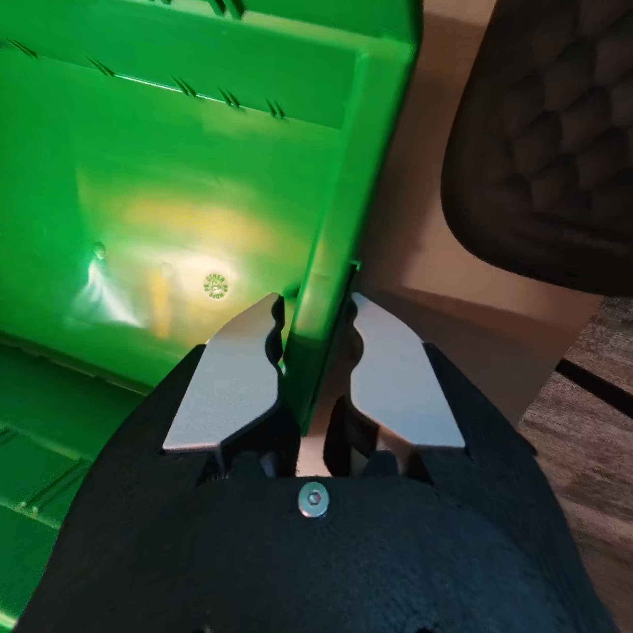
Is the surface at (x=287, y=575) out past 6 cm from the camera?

No

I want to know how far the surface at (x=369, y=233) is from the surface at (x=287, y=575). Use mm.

Roughly 128 mm

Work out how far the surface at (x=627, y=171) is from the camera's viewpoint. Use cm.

Roughly 9.8 cm

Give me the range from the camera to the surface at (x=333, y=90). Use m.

Roughly 0.097 m

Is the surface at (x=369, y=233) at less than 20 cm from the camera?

Yes

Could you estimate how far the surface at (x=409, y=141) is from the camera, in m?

Roughly 0.122 m

